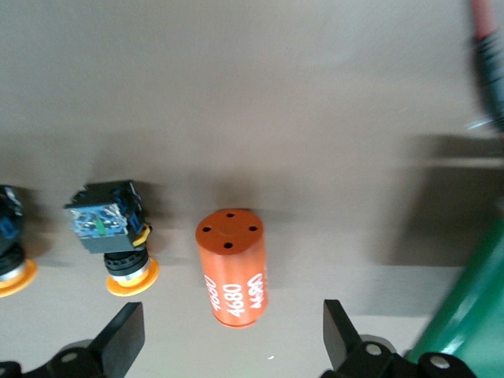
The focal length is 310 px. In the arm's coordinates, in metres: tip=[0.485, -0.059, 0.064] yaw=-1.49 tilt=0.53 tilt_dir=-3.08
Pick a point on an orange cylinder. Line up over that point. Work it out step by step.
Orange cylinder: at (230, 235)
Spot straight below the gripper: (238, 262)
Error right in the picture ≈ -0.005 m
Error up in the picture ≈ 0.008 m
Picture right, in the arm's axes = (cos(yaw), sin(yaw)) = (cos(-1.49), sin(-1.49)) = (0.081, -0.997)
Picture up, in the arm's axes = (-sin(yaw), cos(yaw)) = (0.997, 0.081)
Move = error right * picture right + error up * picture up = -0.005 * (0.081, -0.997) + 0.008 * (0.997, 0.081) = (0.008, 0.006) m
New position = tip + move = (0.485, -0.059) + (0.008, 0.006) = (0.493, -0.053) m
Length of the move = sqrt(0.008^2 + 0.006^2) = 0.010 m
Lined up already (within 0.02 m)? 0.010 < 0.02, so yes
